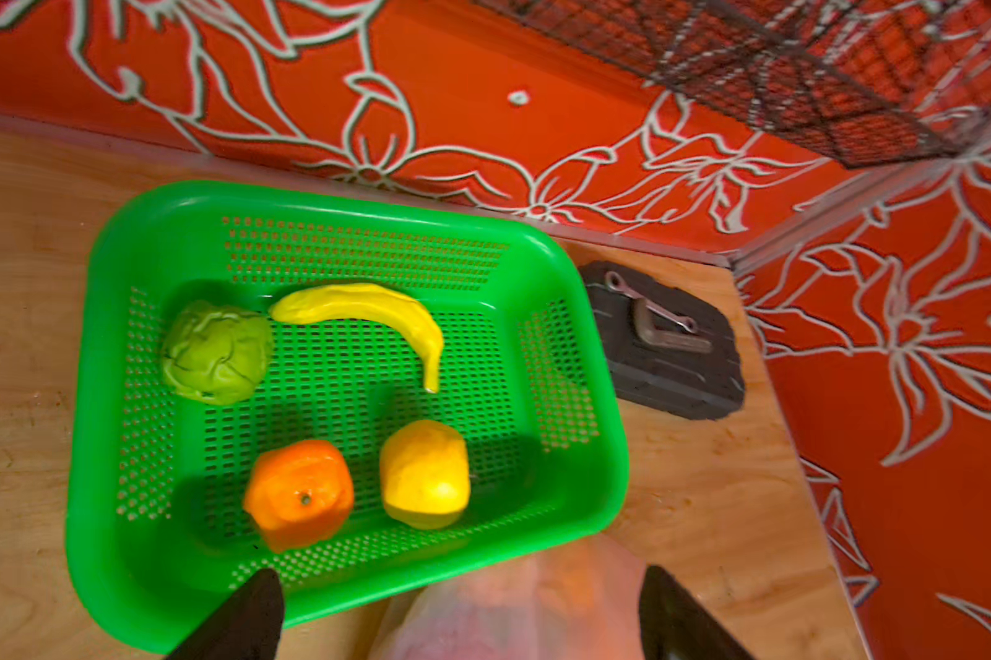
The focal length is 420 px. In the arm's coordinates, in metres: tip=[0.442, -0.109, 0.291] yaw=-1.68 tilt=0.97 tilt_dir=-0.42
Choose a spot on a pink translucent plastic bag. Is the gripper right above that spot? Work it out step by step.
Pink translucent plastic bag: pixel (512, 652)
Where the gripper would land: (323, 572)
Offset right in the picture ≈ 0.125 m
Offset up in the picture ≈ -0.046 m
Picture right, in the arm's axes = (cos(yaw), sin(yaw)) = (cos(-1.68), sin(-1.68)) = (-0.109, -0.994)
Picture up, in the arm's axes = (-sin(yaw), cos(yaw)) = (0.994, -0.109)
Move = offset right · picture right + offset up · picture up = 0.125 · (-0.109, -0.994) + (-0.046) · (0.994, -0.109) = (-0.059, -0.119) m
New position = tip + move = (0.442, -0.109) + (-0.059, -0.119) = (0.383, -0.228) m
Distance to move = √((-0.059)² + (-0.119)²) = 0.133 m
Lined up (within 0.02 m)? 0.133 ≥ 0.02, so no
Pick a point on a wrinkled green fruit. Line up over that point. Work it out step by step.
Wrinkled green fruit: pixel (219, 343)
Where the gripper would land: (323, 572)
Offset right in the picture ≈ -0.084 m
Offset up in the picture ≈ 0.129 m
Picture right, in the arm's axes = (cos(yaw), sin(yaw)) = (cos(-1.68), sin(-1.68)) = (-0.109, -0.994)
Picture up, in the arm's axes = (-sin(yaw), cos(yaw)) = (0.994, -0.109)
Move = offset right · picture right + offset up · picture up = -0.084 · (-0.109, -0.994) + 0.129 · (0.994, -0.109) = (0.137, 0.069) m
New position = tip + move = (0.442, -0.109) + (0.137, 0.069) = (0.579, -0.040) m
Distance to move = √(0.137² + 0.069²) = 0.153 m
Lined up before the move (within 0.02 m)? 0.153 ≥ 0.02, so no
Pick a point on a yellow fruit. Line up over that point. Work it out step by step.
Yellow fruit: pixel (425, 456)
Where the gripper would land: (323, 572)
Offset right in the picture ≈ 0.065 m
Offset up in the picture ≈ 0.071 m
Picture right, in the arm's axes = (cos(yaw), sin(yaw)) = (cos(-1.68), sin(-1.68)) = (-0.109, -0.994)
Picture up, in the arm's axes = (-sin(yaw), cos(yaw)) = (0.994, -0.109)
Move = offset right · picture right + offset up · picture up = 0.065 · (-0.109, -0.994) + 0.071 · (0.994, -0.109) = (0.063, -0.072) m
New position = tip + move = (0.442, -0.109) + (0.063, -0.072) = (0.505, -0.181) m
Distance to move = √(0.063² + (-0.072)²) = 0.096 m
Lined up before the move (within 0.02 m)? 0.096 ≥ 0.02, so no
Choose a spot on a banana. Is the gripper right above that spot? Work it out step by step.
Banana: pixel (371, 302)
Where the gripper would land: (323, 572)
Offset right in the picture ≈ 0.022 m
Offset up in the picture ≈ 0.204 m
Picture right, in the arm's axes = (cos(yaw), sin(yaw)) = (cos(-1.68), sin(-1.68)) = (-0.109, -0.994)
Picture up, in the arm's axes = (-sin(yaw), cos(yaw)) = (0.994, -0.109)
Move = offset right · picture right + offset up · picture up = 0.022 · (-0.109, -0.994) + 0.204 · (0.994, -0.109) = (0.200, -0.044) m
New position = tip + move = (0.442, -0.109) + (0.200, -0.044) = (0.642, -0.153) m
Distance to move = √(0.200² + (-0.044)²) = 0.205 m
Lined up (within 0.02 m)? 0.205 ≥ 0.02, so no
